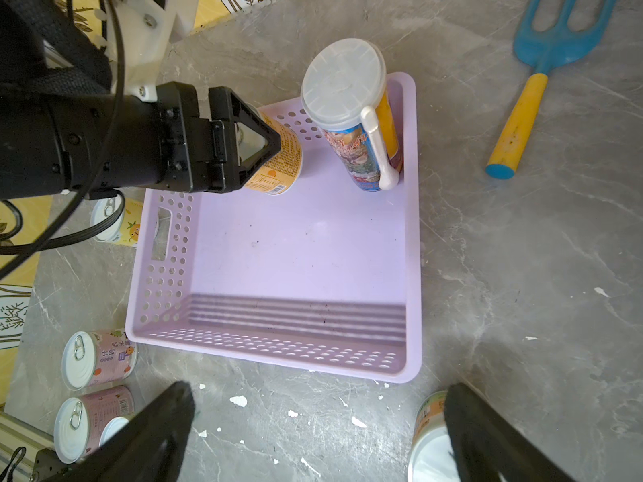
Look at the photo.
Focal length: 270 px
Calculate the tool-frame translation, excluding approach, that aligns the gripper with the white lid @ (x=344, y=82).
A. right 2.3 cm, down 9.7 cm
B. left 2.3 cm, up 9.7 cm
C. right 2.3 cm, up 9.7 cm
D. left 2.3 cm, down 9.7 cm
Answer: C
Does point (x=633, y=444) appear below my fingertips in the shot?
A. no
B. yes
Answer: B
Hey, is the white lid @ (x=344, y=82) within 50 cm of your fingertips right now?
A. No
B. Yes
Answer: B
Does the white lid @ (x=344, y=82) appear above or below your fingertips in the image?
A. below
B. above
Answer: B
